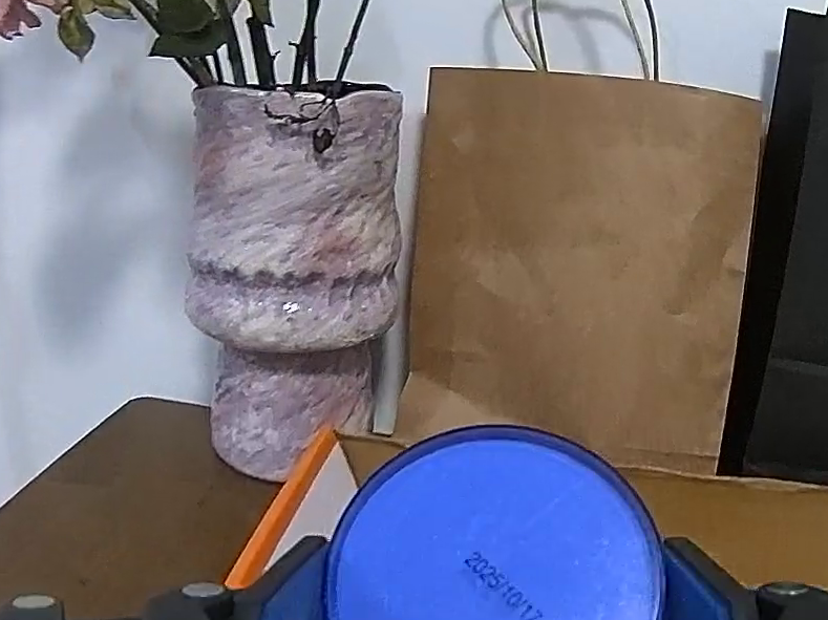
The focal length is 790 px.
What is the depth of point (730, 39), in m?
0.457
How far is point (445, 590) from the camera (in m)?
0.136
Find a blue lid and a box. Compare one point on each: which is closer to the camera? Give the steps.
Blue lid: at (493, 568), depth: about 13.7 cm
Box: at (762, 530), depth: about 40.4 cm
Compare the depths: 13.7 < 40.4
Closer: blue lid
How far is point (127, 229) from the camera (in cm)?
55.1
